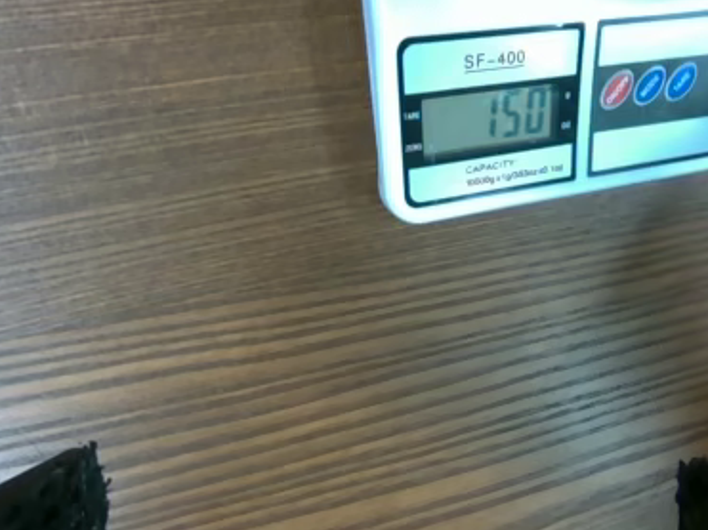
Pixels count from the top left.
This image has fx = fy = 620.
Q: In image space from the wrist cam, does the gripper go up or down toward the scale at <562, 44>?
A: Up
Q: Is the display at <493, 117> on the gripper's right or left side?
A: Right
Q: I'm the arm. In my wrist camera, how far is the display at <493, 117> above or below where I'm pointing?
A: 2.6 centimeters up
